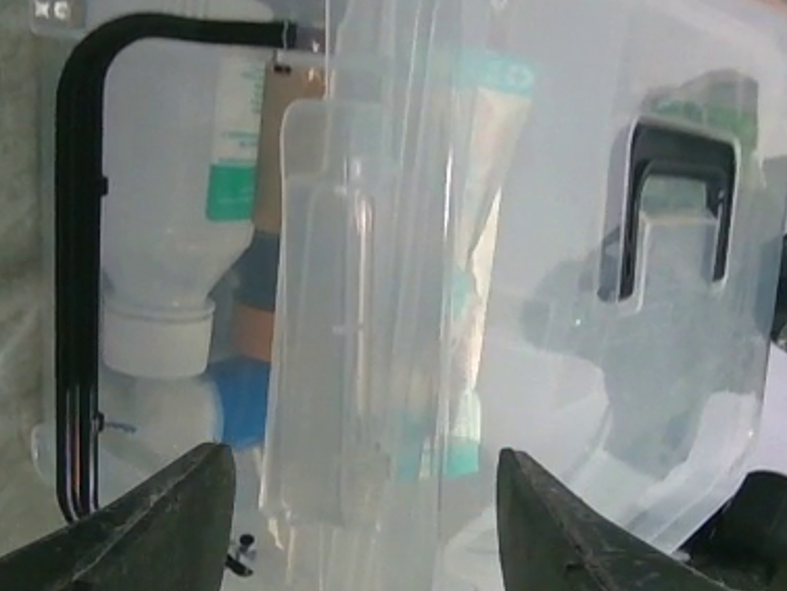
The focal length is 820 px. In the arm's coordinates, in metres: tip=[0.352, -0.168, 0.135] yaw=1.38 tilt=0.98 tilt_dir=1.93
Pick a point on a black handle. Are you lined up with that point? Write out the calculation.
Black handle: at (80, 182)
Going straight down, the gripper lands at: (400, 468)
Offset right in the picture ≈ -0.022 m
Offset up in the picture ≈ 0.049 m
Picture right, in the arm's axes = (cos(yaw), sin(yaw)) = (cos(1.38), sin(1.38)) = (0.190, 0.982)
Picture up, in the arm's axes = (-sin(yaw), cos(yaw)) = (-0.982, 0.190)
Move = offset right · picture right + offset up · picture up = -0.022 · (0.190, 0.982) + 0.049 · (-0.982, 0.190) = (-0.052, -0.012) m
New position = tip + move = (0.352, -0.168) + (-0.052, -0.012) = (0.300, -0.180) m
Distance to move = √((-0.052)² + (-0.012)²) = 0.053 m
Lined up (within 0.02 m)? 0.053 ≥ 0.02, so no
